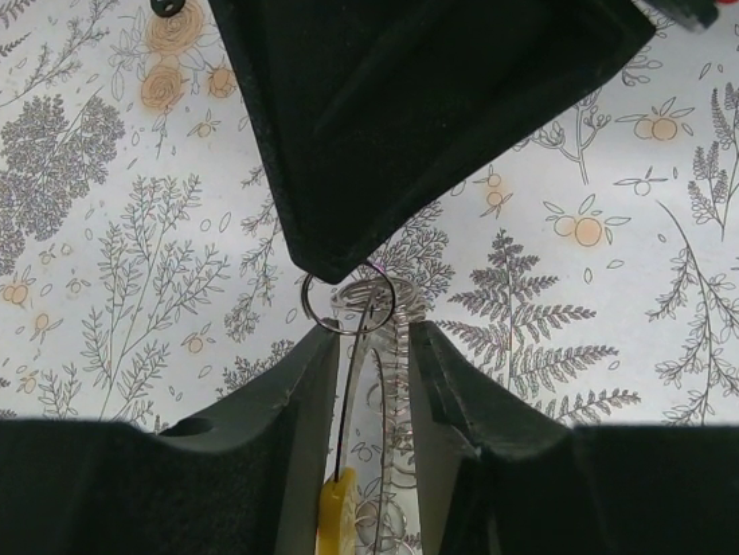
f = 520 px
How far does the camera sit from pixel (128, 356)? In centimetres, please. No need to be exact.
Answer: About 27 cm
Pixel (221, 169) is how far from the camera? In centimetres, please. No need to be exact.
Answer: About 28 cm
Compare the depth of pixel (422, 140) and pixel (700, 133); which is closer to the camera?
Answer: Pixel (422, 140)
